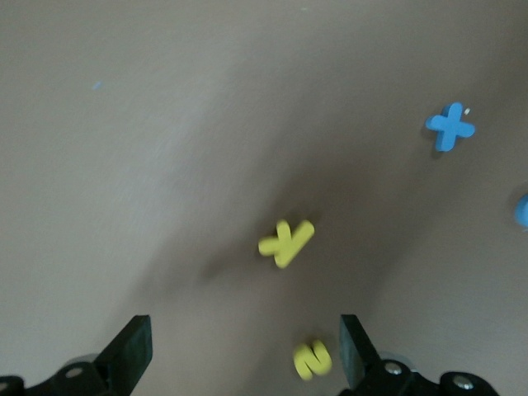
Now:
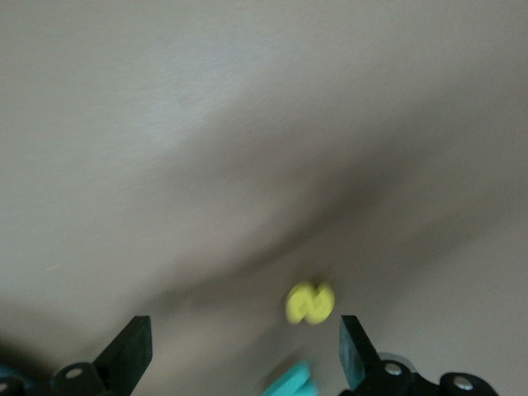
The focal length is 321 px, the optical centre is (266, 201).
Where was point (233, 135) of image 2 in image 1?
[211, 257]
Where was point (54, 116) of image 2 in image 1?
[75, 290]
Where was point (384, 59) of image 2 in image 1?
[302, 165]
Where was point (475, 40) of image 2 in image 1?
[363, 128]
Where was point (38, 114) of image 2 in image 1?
[63, 293]
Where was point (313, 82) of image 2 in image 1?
[255, 200]
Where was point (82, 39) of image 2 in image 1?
[78, 230]
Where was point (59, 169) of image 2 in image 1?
[91, 326]
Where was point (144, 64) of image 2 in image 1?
[128, 232]
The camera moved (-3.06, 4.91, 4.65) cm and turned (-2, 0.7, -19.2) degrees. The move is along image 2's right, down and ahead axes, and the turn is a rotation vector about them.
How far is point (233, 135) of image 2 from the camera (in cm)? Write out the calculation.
Match in image 1: (211, 257)
Lens distortion: small
With the camera's turn undone = (211, 257) rotated by (2, -0.7, 19.2) degrees = (194, 224)
Parallax in y = 224 - 135 = 89 px
Pixels from centre = 224 - 201 = 23 px
Depth = (focal length * move down - pixels from centre * move ahead) / parallax = (321 * 4.91 - 23 * 4.65) / 89 = (1576.11 - 106.95) / 89 = 1469.16 / 89 = 16.5 cm
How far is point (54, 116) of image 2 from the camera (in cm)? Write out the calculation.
Match in image 1: (75, 290)
Lens distortion: small
With the camera's turn undone = (75, 290) rotated by (2, -0.7, 19.2) degrees = (54, 211)
Parallax in y = 211 - 116 = 95 px
Pixels from centre = 211 - 201 = 10 px
Depth = (focal length * move down - pixels from centre * move ahead) / parallax = (321 * 4.91 - 10 * 4.65) / 95 = (1576.11 - 46.5) / 95 = 1529.61 / 95 = 16.1 cm
